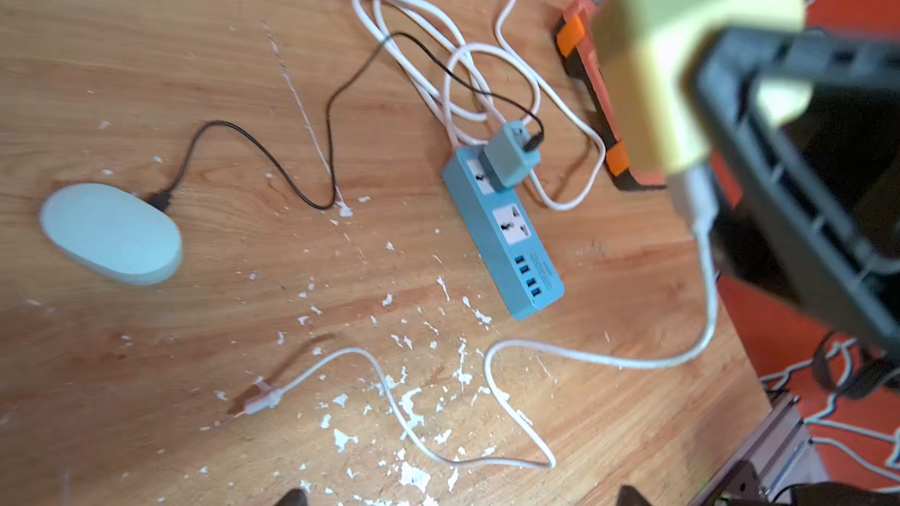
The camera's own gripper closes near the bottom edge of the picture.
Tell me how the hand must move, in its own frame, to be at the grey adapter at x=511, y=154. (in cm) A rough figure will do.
4 centimeters right, 5 centimeters up and 27 centimeters forward
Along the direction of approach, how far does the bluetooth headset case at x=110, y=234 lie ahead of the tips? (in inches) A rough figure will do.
5 inches
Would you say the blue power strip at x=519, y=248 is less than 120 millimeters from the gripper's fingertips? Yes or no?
no
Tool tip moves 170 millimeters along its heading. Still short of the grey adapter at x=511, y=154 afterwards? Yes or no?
yes
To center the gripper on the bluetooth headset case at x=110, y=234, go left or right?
left
